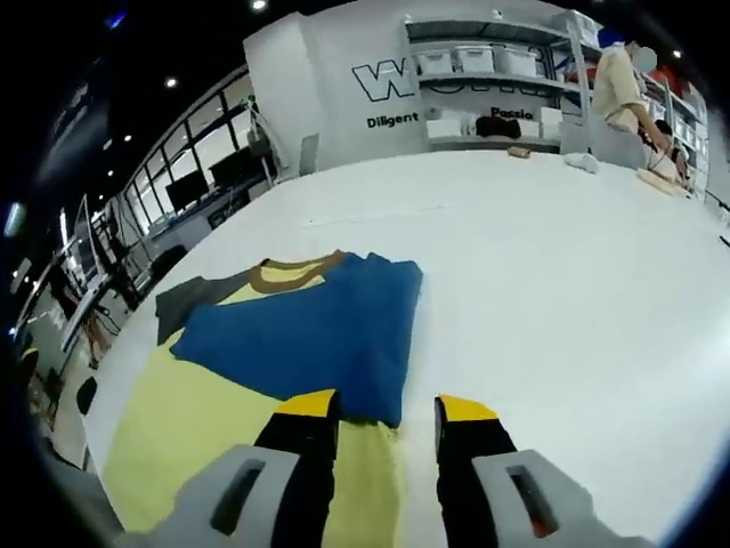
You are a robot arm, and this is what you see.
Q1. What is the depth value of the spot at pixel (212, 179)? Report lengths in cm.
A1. 308.5

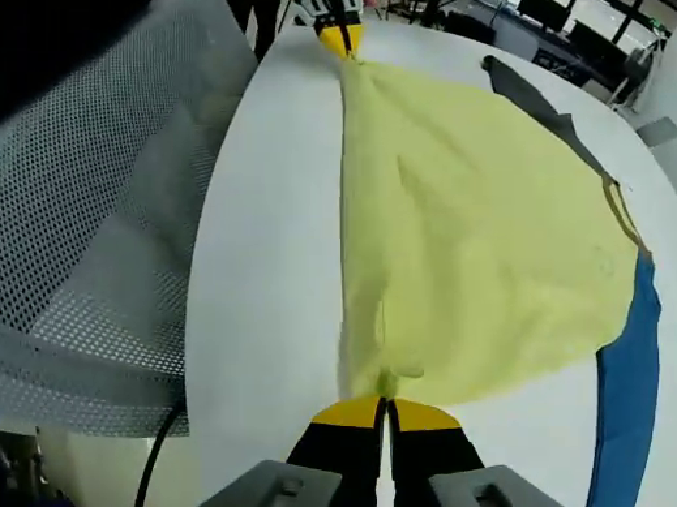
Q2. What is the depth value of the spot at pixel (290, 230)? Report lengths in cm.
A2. 17.6

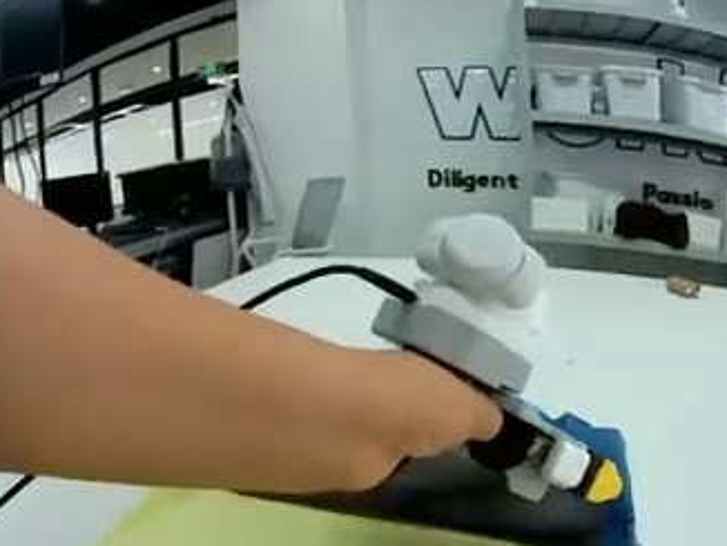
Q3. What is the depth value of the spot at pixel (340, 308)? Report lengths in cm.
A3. 79.1

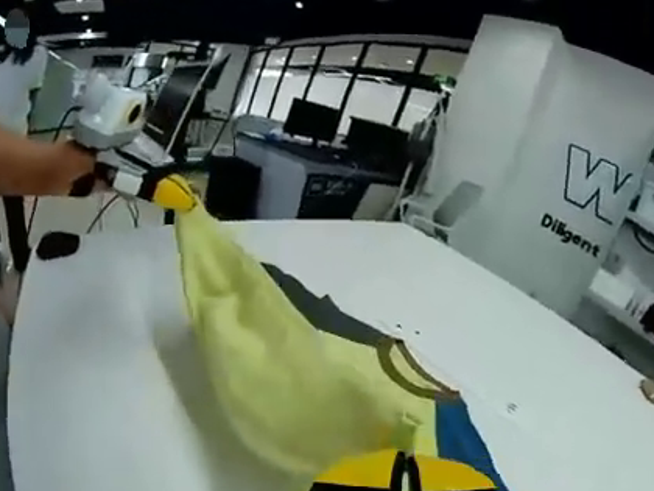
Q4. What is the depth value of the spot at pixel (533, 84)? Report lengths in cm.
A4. 195.9

